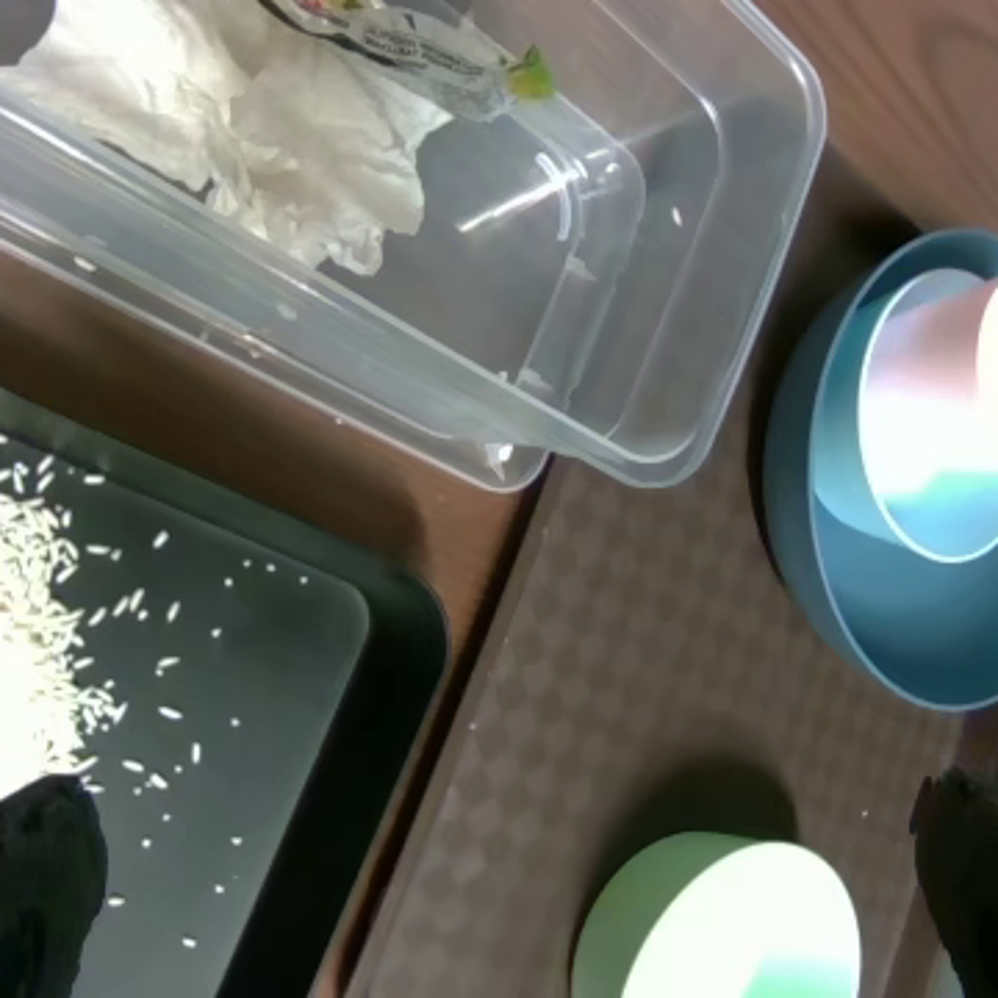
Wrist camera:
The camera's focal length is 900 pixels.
Of the small pale-blue bowl @ (949, 627) and the white tissue, which is nearer to your fingertips?
the white tissue
Could you estimate how far the pink cup is from the camera?
0.31 m
Compared with the jaws, is the pink cup on the left or the right?
right
